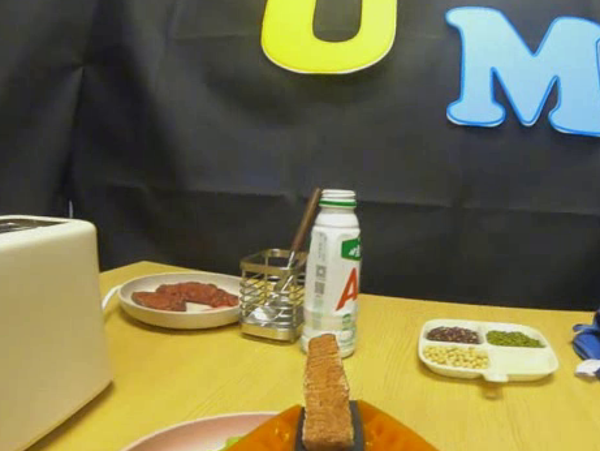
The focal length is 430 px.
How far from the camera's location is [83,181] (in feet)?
3.040

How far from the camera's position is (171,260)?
2.894ft

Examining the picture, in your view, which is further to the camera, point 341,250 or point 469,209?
point 469,209

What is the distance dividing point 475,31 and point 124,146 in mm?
796

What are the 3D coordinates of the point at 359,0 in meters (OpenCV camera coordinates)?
(0.115, -0.544, 0.777)

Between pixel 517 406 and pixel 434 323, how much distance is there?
0.207m

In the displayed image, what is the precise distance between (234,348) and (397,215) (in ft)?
1.431

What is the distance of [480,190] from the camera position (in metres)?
0.736

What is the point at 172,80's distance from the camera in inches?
33.98

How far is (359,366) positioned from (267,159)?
524 mm

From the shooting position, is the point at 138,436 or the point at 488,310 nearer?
the point at 138,436

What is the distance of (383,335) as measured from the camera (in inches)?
20.84

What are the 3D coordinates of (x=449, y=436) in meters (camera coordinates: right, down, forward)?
(0.117, 0.193, 0.287)

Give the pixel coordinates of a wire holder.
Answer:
(273,296)

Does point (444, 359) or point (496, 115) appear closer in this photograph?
point (444, 359)

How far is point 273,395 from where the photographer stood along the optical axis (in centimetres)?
36.5

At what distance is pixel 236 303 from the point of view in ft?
1.973

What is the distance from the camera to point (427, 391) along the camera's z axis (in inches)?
14.46

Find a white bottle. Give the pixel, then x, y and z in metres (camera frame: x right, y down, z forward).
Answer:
[335,273], at (0.037, 0.057, 0.447)
